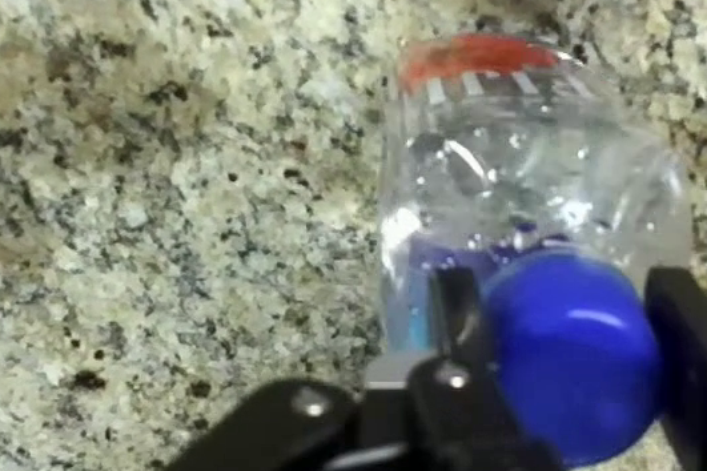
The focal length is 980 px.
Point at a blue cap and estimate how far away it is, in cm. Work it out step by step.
Position in the image: (562, 305)
Endpoints: (541, 253), (609, 457)
Size in pixels = √((609 - 541)² + (457 - 253)²) = 215 px
Physical size ≈ 3.4 cm
Depth = focal length × physical size / size in pixels = 980 × 3.4 / 215 = 15.5 cm
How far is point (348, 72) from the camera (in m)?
0.323
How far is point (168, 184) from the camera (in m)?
0.338
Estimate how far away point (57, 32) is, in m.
0.322
